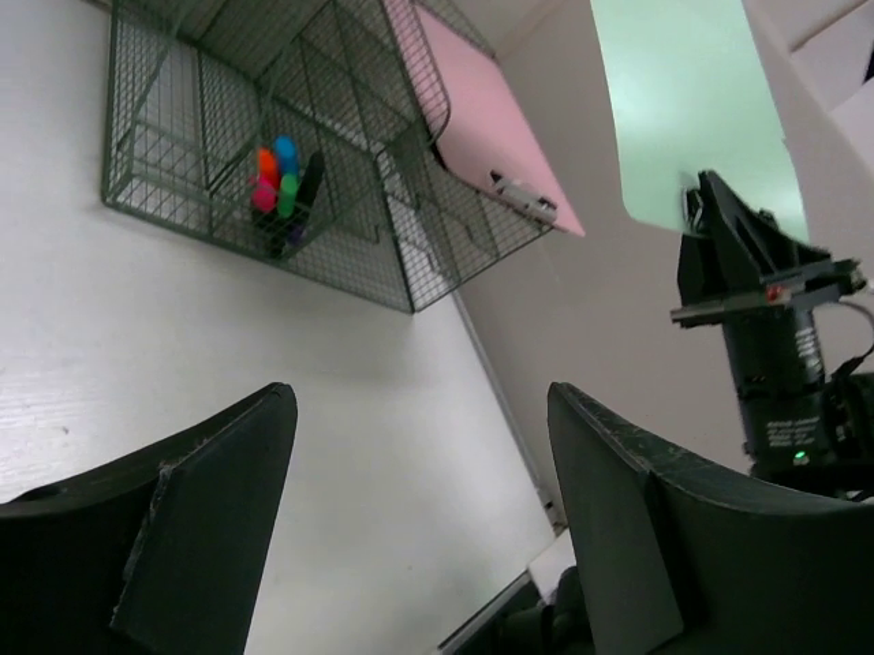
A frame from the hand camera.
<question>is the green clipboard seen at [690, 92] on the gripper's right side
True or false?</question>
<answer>True</answer>
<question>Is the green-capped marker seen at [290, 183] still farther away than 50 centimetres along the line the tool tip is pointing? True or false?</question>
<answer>False</answer>
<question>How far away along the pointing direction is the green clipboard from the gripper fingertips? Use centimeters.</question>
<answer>28.2</answer>
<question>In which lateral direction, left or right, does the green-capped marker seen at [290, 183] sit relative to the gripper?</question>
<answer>left</answer>
